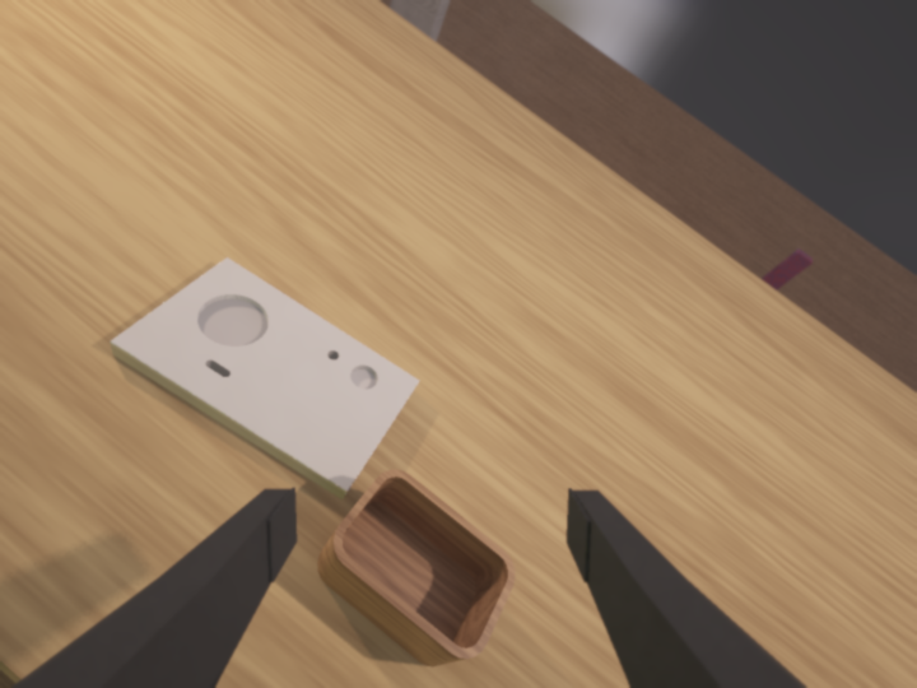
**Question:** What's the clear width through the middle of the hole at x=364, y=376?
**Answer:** 2 cm

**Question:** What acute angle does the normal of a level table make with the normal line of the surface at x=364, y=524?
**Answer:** 0°

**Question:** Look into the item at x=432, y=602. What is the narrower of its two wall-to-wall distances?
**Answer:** 5 cm

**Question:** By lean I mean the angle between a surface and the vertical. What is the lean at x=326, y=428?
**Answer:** 90°

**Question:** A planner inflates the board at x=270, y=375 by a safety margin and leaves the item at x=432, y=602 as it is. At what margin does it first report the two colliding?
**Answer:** 1 cm

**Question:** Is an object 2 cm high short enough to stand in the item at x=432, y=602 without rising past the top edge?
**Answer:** Yes

